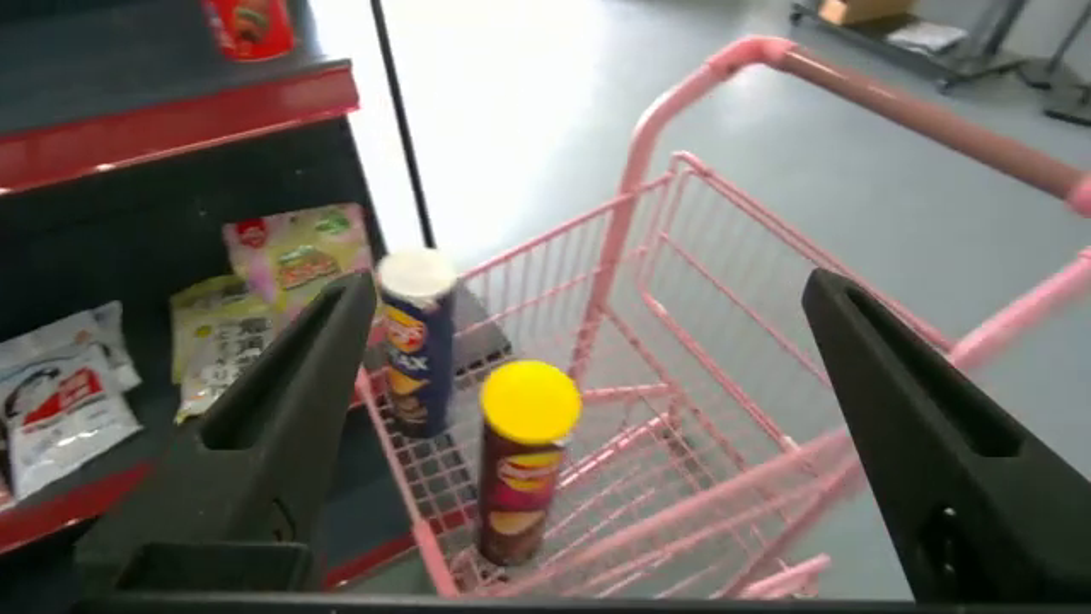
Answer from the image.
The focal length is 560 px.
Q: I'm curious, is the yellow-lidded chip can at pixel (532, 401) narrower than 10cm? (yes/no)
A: yes
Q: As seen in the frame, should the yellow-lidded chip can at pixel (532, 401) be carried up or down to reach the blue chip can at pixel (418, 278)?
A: up
